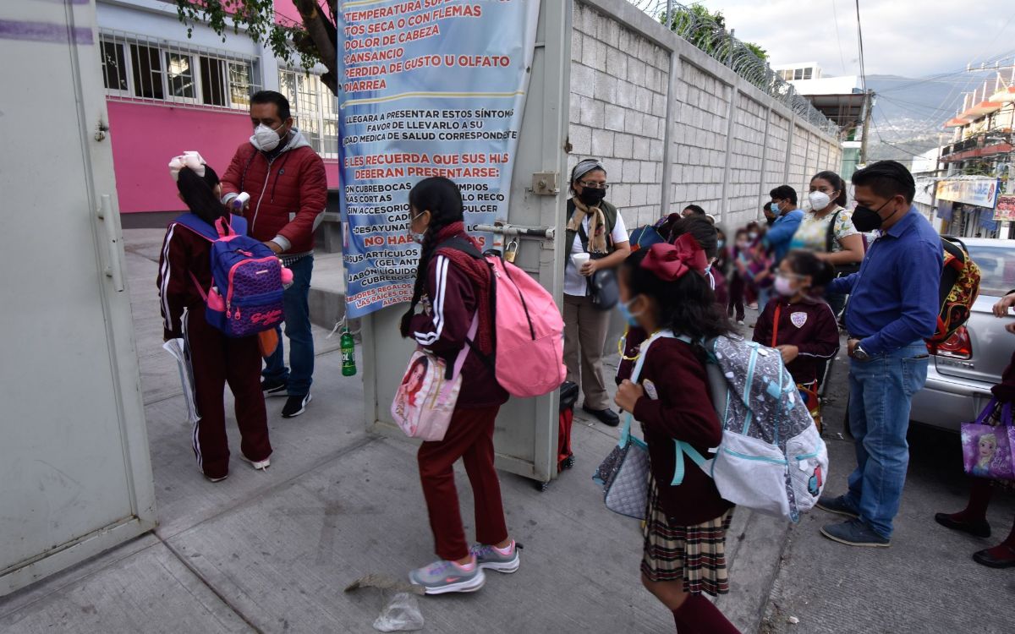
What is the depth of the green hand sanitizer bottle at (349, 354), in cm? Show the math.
Edges: (346, 326), (349, 377)
Actual size ≈ 40.0 cm
Apparent size = √((349 − 346)² + (377 − 326)²) = 51 px
Focal length ≈ 600 px
Distance = focal length × actual size ÷ apparent size = 600 × 40.0 ÷ 51 = 470.6 cm
